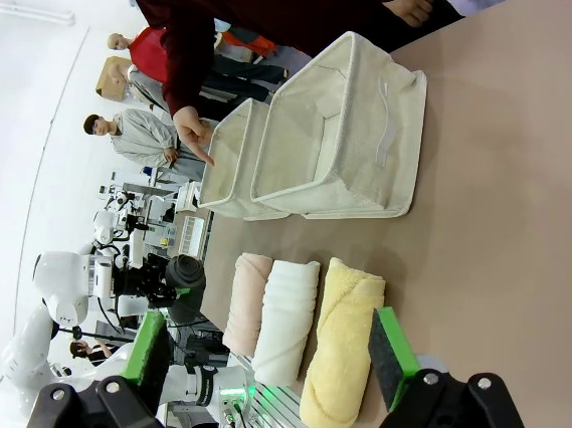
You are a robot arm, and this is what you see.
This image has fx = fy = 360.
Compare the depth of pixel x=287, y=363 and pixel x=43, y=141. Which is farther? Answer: Pixel x=43, y=141.
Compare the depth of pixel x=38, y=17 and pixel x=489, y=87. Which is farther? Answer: Pixel x=38, y=17.
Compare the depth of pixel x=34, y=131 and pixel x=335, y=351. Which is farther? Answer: Pixel x=34, y=131.
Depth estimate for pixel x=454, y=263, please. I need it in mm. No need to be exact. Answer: Its depth is about 378 mm.
